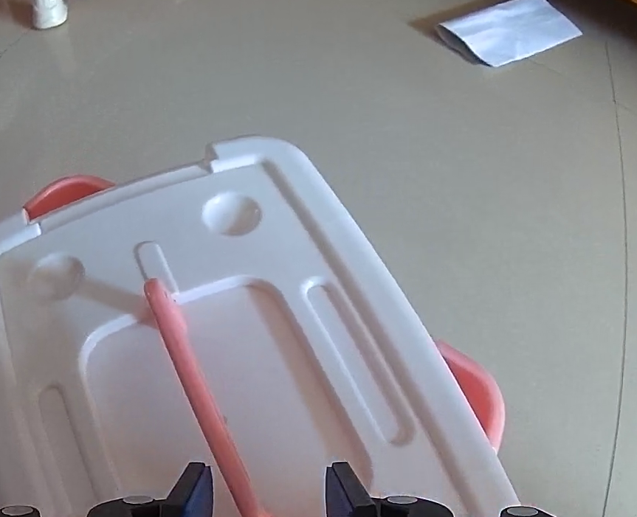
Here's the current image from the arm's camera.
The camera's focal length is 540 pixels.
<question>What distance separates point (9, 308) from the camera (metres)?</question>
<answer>about 0.212 m</answer>
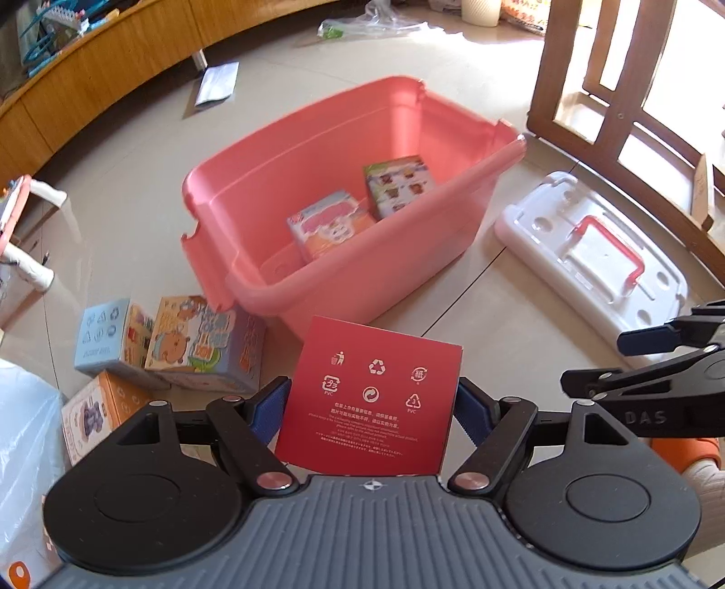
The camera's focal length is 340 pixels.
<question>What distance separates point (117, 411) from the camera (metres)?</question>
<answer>about 0.236 m</answer>
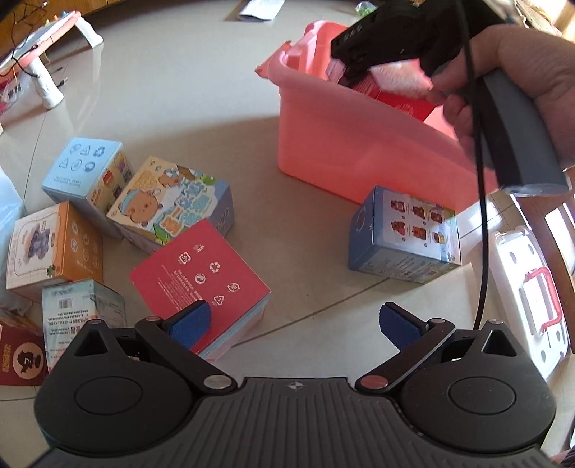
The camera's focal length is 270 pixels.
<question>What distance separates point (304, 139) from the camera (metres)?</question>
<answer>about 0.260 m</answer>
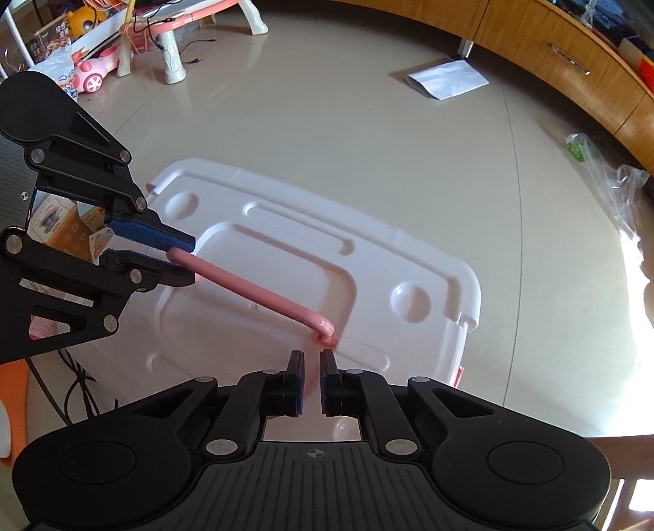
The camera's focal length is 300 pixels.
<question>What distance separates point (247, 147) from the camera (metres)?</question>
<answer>about 0.449 m</answer>
